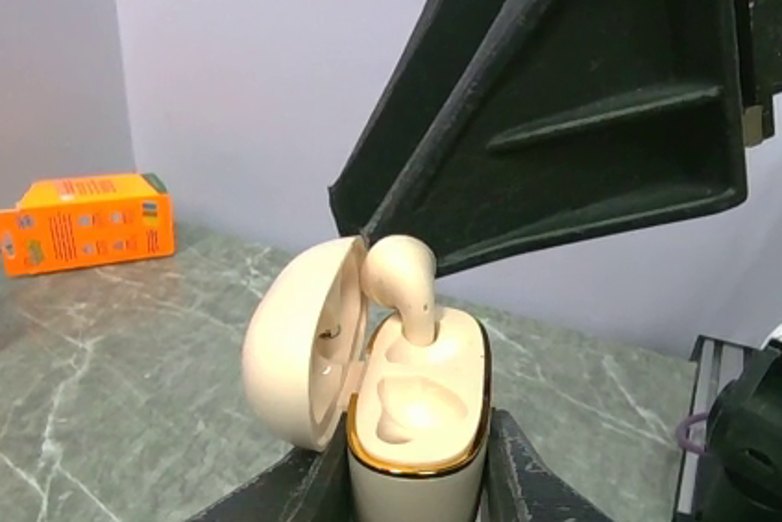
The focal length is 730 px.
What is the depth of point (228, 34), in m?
0.776
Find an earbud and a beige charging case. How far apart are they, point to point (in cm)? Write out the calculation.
Earbud: at (398, 267), depth ~ 13.8 cm
Beige charging case: at (415, 402), depth ~ 12.0 cm
Difference in the image plane ~ 2.4 cm
Depth difference = 13.8 - 12.0 = 1.8 cm
Total distance = sqrt(difference in the image plane**2 + depth difference**2) = sqrt(2.4**2 + 1.8**2) = 3.0 cm
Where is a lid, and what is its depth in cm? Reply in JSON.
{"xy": [304, 337], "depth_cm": 10.6}
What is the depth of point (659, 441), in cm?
60.1
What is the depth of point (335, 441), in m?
0.118
